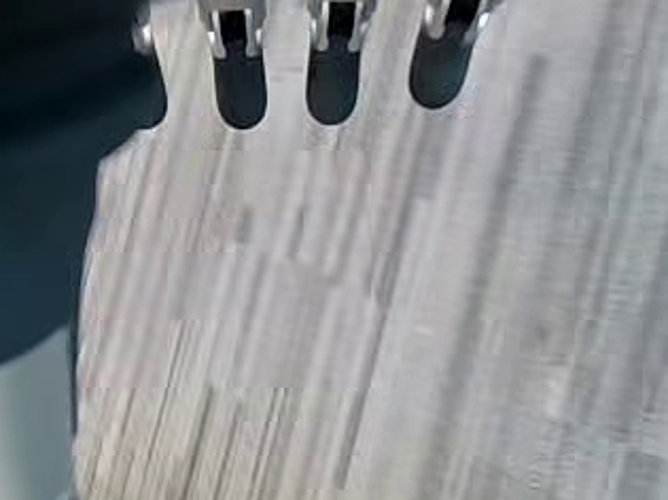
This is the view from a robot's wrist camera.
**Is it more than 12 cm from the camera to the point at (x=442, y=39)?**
yep

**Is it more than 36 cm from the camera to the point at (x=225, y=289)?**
yep

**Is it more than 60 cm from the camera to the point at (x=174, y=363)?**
yep

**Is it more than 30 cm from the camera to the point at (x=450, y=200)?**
yep

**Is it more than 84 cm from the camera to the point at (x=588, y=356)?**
nope

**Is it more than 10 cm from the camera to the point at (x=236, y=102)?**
yep

